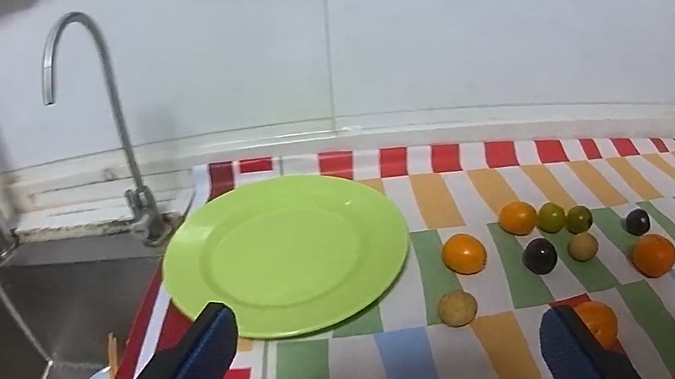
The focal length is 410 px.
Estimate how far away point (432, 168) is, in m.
0.494
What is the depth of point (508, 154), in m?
0.512
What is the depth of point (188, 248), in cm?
34.5
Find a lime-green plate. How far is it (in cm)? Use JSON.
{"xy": [299, 252], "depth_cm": 35.9}
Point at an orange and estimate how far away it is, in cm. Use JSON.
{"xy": [464, 255], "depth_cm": 32.7}
